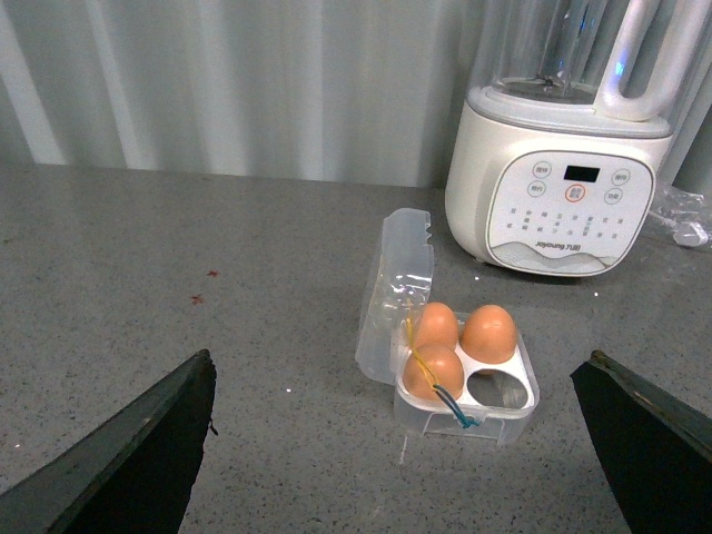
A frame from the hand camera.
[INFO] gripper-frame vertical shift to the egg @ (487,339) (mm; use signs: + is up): -133
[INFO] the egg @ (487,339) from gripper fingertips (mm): 238
